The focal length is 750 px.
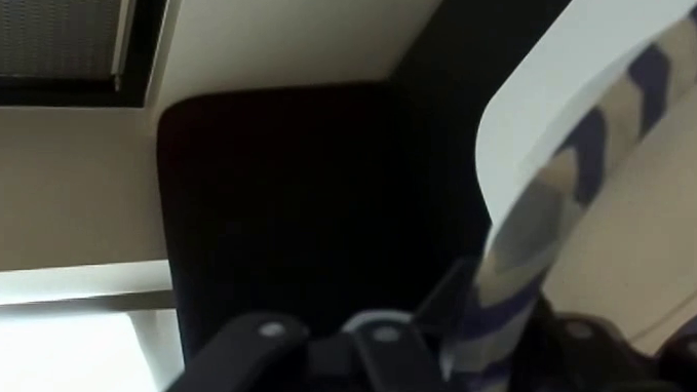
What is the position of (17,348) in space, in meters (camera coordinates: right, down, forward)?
(-0.452, 0.209, 1.016)

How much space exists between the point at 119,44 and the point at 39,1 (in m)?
0.122

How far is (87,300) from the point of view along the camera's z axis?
3.541ft

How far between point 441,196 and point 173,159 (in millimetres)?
373

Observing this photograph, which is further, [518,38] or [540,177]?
[518,38]

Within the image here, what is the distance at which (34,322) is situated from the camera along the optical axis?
1.038 m

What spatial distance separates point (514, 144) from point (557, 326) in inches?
13.51

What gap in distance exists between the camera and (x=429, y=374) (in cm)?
11.2

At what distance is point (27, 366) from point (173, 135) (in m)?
0.373

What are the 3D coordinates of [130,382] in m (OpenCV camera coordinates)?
(-0.308, 0.264, 1.051)

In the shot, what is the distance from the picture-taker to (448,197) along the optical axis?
3.355 ft

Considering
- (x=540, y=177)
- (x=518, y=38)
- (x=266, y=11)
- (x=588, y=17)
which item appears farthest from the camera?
(x=266, y=11)

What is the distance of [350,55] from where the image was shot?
110.3 centimetres

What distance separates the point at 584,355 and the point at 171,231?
0.916 m

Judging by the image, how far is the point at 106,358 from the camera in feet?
3.455

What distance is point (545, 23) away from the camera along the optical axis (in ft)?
2.741

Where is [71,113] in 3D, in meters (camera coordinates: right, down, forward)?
(-0.394, -0.117, 1.072)

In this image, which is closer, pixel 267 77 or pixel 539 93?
pixel 539 93

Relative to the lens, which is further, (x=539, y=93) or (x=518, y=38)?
(x=518, y=38)

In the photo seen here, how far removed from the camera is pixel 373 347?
122mm

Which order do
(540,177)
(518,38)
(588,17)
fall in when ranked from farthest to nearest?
(518,38)
(588,17)
(540,177)

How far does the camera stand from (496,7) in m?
0.918

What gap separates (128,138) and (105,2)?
0.200 meters
